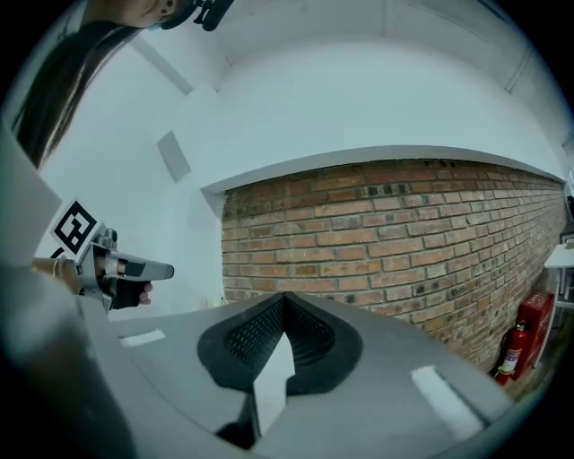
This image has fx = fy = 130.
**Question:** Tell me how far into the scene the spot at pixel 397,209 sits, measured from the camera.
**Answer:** 44.9 centimetres

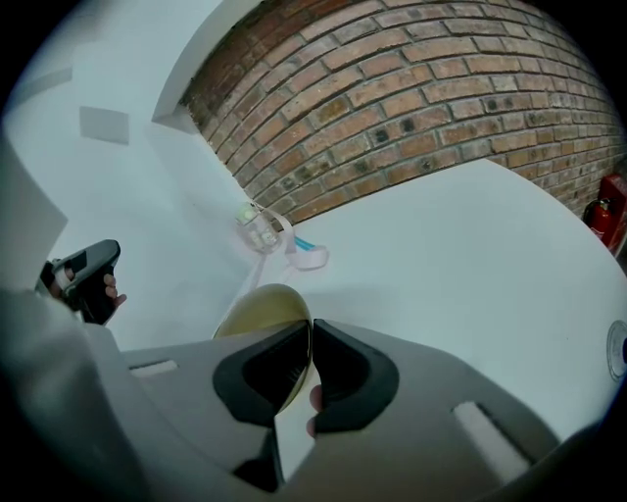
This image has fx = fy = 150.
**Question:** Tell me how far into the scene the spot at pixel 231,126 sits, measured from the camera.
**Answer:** 37.9 centimetres

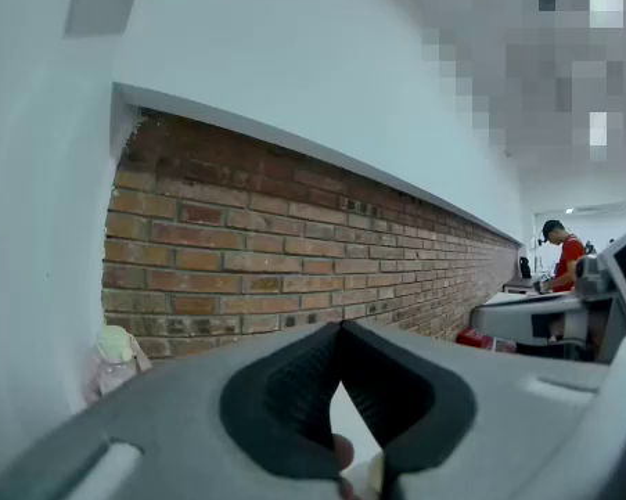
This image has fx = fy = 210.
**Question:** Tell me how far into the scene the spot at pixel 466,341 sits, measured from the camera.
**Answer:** 126.3 centimetres

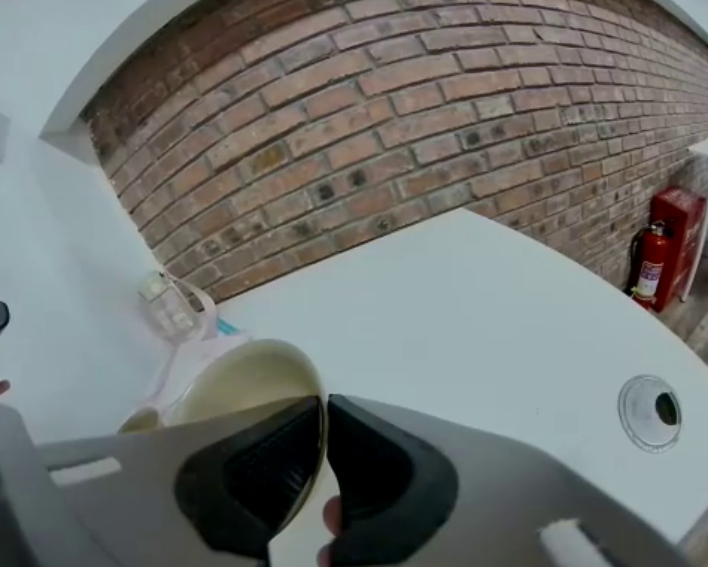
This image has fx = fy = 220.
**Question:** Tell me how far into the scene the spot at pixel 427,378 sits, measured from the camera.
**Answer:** 21.3 centimetres

